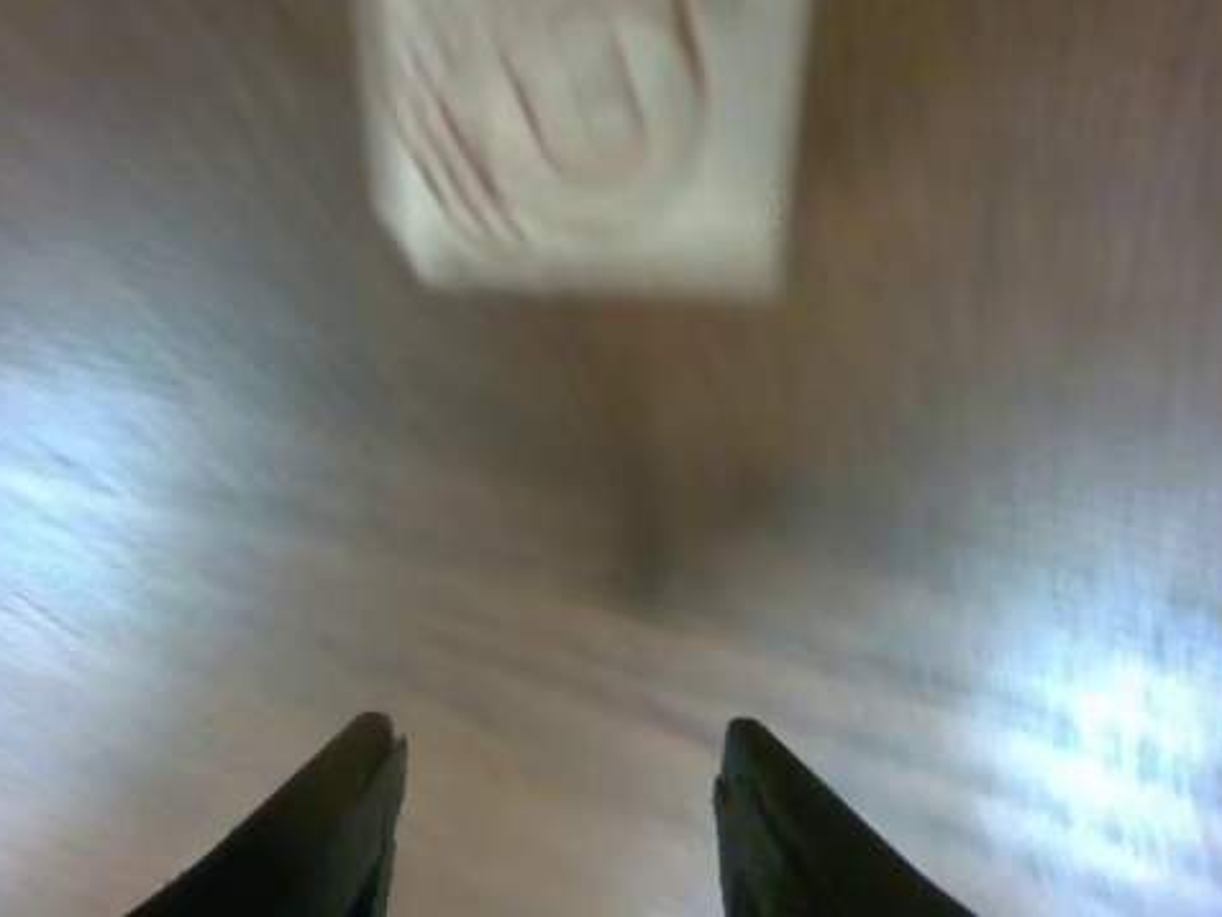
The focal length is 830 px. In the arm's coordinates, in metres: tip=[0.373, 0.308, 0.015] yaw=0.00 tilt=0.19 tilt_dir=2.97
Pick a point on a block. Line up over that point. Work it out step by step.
Block: pixel (587, 113)
Going straight down, the gripper lands at: (583, 644)
Gap right in the picture ≈ -0.001 m
Gap up in the picture ≈ 0.068 m
Picture right, in the arm's axes = (cos(yaw), sin(yaw)) = (cos(0.00), sin(0.00)) = (1.000, 0.000)
Picture up, in the arm's axes = (-sin(yaw), cos(yaw)) = (0.000, 1.000)
Move = gap right * picture right + gap up * picture up = -0.001 * (1.000, 0.000) + 0.068 * (0.000, 1.000) = (-0.001, 0.068) m
Goal = tip + move = (0.373, 0.308) + (-0.001, 0.068) = (0.372, 0.376) m
Distance to move = sqrt((-0.001)^2 + 0.068^2) = 0.068 m
Already lined up (within 0.02 m)? 0.068 >= 0.02, so no
